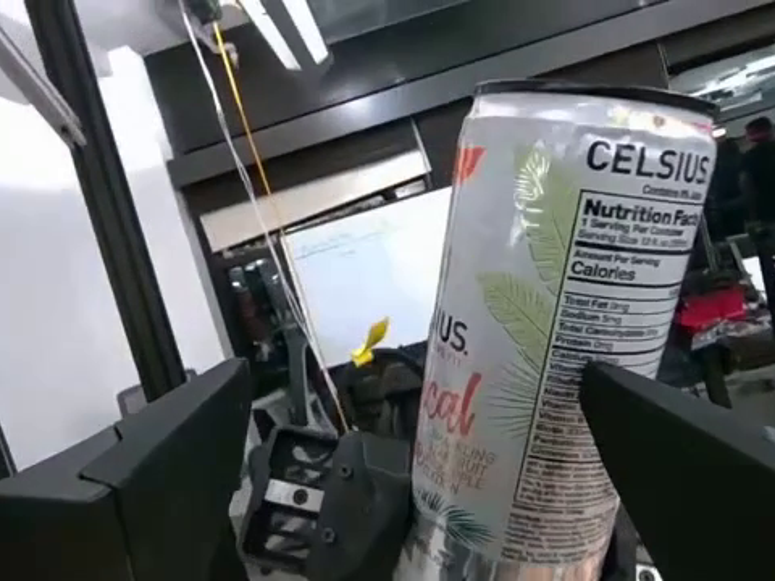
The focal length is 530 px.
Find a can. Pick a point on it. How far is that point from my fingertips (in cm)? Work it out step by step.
Where the fingertips would meet: pixel (432, 379), depth ≈ 10.9 cm
Can: pixel (556, 323), depth ≈ 10.9 cm
Ahead = object depth - fingertip depth = 10.9 - 10.9 = 0.0 cm
Right of the fingertips ≈ 2.6 cm
Down from the fingertips ≈ -1.1 cm
Distance = √(ahead² + right² + down²) = √(0.0² + 2.6² + (-1.1)²) = 2.8 cm
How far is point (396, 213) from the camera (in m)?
3.111
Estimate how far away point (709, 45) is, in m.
3.102
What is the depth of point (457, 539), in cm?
12.8
